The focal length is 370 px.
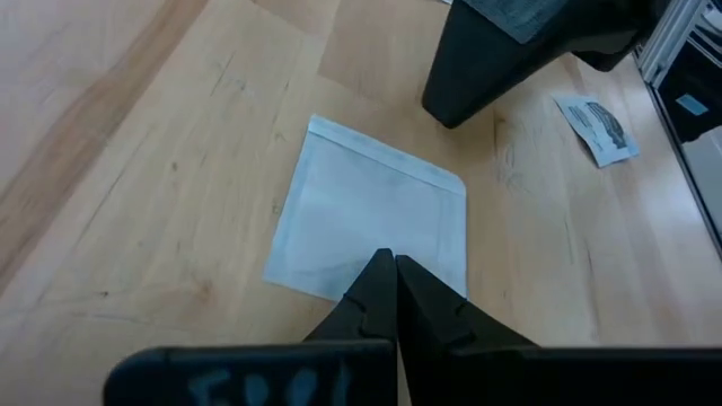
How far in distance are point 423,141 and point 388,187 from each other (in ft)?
0.11

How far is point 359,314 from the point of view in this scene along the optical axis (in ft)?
0.23

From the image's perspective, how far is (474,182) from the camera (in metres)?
0.16

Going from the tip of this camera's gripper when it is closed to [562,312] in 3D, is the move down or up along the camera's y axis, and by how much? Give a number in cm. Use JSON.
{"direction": "down", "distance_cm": 2.4}

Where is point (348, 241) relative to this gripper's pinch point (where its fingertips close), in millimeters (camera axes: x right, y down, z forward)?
(-15, -7, 10)

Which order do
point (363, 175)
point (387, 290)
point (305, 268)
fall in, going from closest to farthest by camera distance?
point (387, 290) < point (305, 268) < point (363, 175)

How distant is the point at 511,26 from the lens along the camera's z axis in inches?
4.40

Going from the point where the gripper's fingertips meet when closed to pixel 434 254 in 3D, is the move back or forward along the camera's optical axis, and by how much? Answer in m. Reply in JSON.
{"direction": "forward", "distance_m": 0.023}

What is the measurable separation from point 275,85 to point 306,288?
0.255 ft

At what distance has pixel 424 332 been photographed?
7.1 cm

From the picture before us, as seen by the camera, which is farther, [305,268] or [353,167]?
[353,167]

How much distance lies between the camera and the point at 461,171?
0.16m

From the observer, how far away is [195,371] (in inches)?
1.41

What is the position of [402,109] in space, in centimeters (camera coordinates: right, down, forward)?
(1.7, -4.3, 16.2)

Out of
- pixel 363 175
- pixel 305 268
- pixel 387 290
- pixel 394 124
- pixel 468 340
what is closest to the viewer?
pixel 468 340

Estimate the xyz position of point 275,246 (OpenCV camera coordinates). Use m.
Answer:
(-0.026, 0.012, 0.107)

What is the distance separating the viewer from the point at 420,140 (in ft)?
0.51

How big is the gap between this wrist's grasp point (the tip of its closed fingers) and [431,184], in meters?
0.05

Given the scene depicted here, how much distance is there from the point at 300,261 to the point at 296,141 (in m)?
0.04

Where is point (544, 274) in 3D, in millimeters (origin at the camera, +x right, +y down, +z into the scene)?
(75, 29, 152)

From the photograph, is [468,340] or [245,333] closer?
[468,340]

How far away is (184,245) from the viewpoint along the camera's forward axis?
0.09 meters

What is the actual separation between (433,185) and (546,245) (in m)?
0.06

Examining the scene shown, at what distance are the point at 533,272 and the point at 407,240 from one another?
0.194ft

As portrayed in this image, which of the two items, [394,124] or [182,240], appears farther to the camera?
[394,124]

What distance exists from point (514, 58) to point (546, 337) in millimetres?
103

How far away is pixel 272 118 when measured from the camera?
0.425ft
